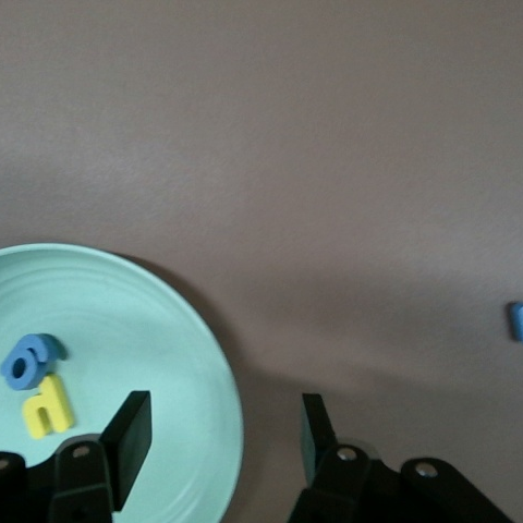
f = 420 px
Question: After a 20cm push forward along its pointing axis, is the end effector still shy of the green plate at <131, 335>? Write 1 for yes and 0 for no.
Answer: 0

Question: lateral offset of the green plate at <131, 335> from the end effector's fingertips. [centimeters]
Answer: Left: 6cm.

